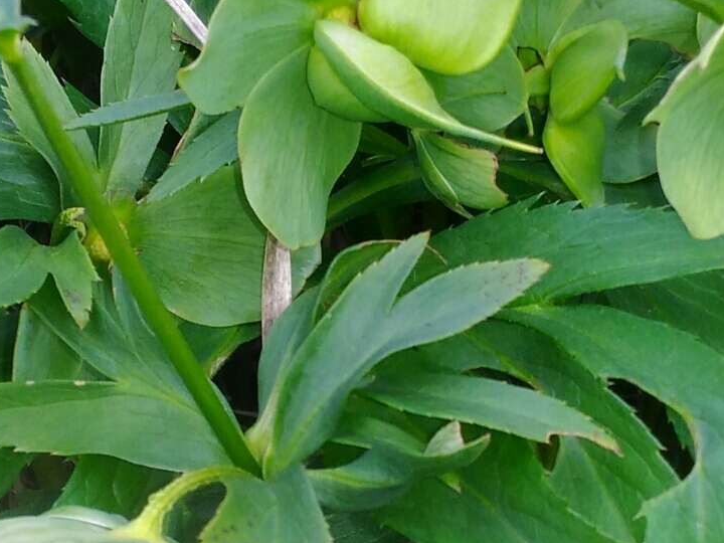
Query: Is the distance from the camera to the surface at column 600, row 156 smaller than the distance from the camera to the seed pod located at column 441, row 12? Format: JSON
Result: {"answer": false}
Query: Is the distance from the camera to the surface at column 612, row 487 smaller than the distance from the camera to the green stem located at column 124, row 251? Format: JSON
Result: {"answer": false}
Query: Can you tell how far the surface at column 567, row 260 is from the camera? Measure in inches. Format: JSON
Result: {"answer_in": 9.6}
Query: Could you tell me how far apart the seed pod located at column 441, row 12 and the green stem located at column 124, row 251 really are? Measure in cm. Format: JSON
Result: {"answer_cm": 4.8}
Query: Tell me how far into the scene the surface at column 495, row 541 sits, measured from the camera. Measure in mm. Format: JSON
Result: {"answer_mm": 230}
